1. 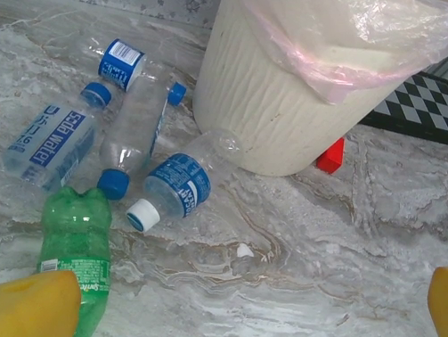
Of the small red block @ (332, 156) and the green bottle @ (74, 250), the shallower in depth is the green bottle.
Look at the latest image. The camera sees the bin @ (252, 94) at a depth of 39 centimetres.
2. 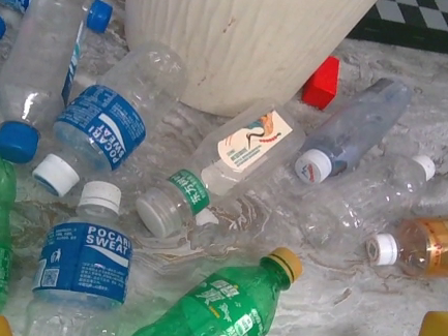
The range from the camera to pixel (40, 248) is 31 centimetres.
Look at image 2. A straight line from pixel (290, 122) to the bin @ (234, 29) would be 10 centimetres long.
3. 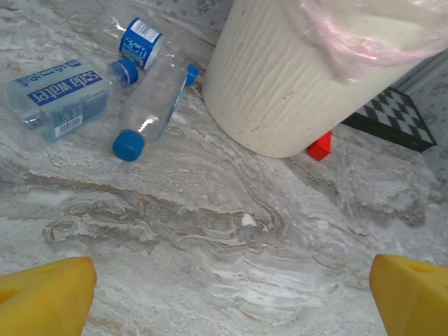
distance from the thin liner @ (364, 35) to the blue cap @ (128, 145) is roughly 26 centimetres
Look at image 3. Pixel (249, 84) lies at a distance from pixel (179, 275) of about 24 centimetres.
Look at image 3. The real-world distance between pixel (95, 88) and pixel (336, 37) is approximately 25 centimetres.
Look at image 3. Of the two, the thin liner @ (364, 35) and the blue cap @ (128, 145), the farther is the blue cap.
